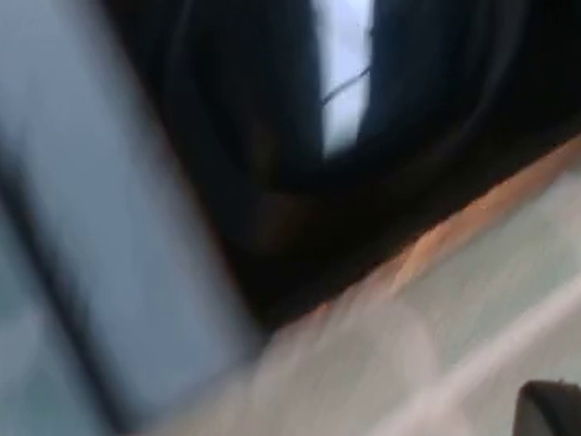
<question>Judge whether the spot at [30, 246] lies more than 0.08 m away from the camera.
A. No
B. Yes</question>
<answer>B. Yes</answer>
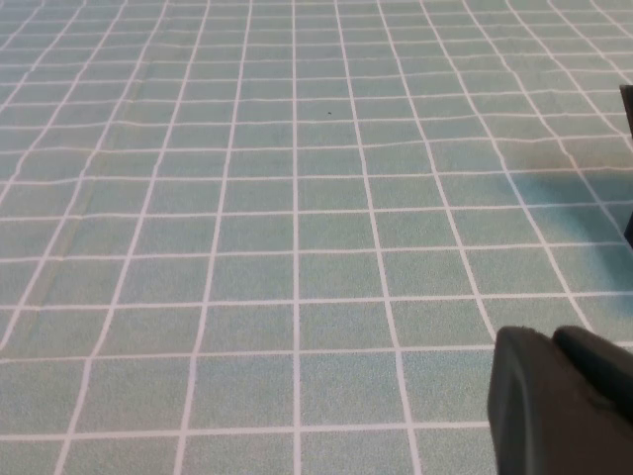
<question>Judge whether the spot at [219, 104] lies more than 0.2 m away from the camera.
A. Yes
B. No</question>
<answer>A. Yes</answer>
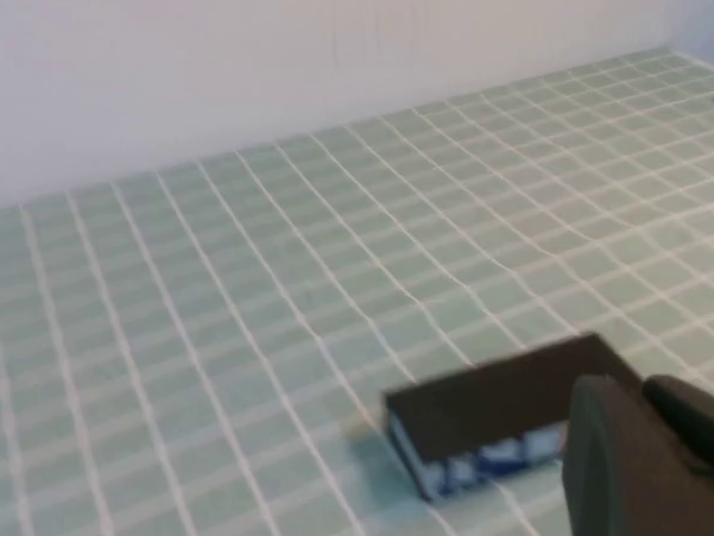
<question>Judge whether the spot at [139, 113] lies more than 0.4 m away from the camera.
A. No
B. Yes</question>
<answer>B. Yes</answer>
